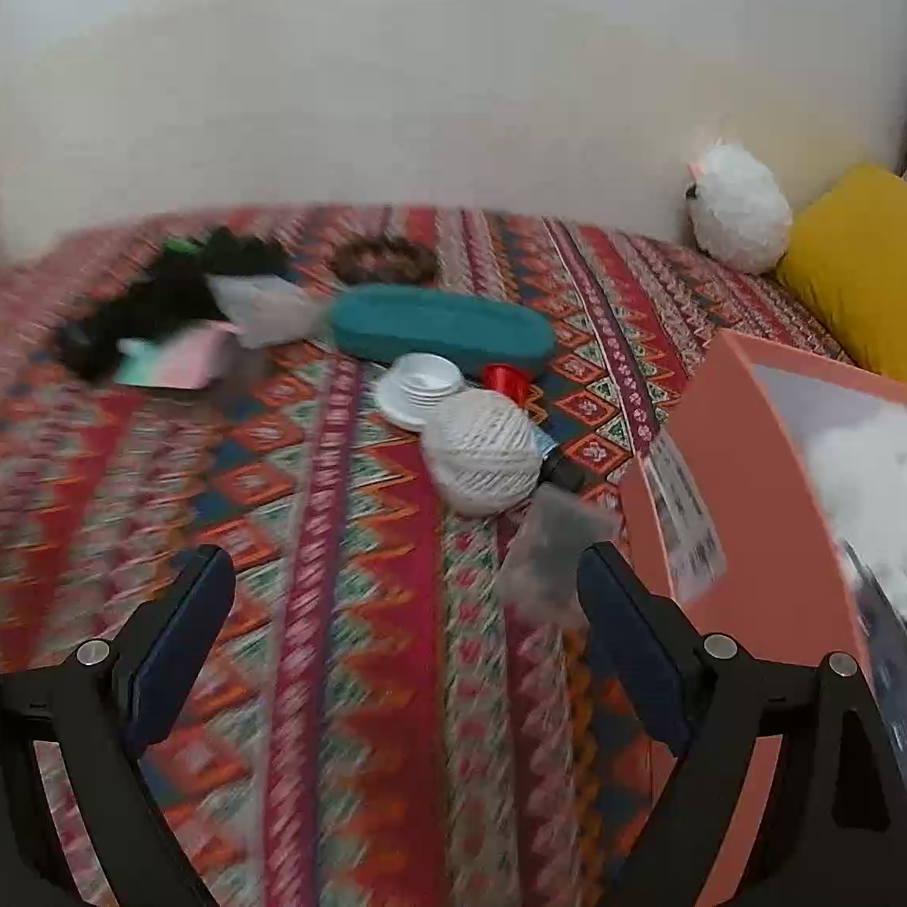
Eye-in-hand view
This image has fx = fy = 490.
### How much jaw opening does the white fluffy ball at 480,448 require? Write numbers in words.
five centimetres

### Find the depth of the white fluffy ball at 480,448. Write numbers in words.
twenty-three centimetres

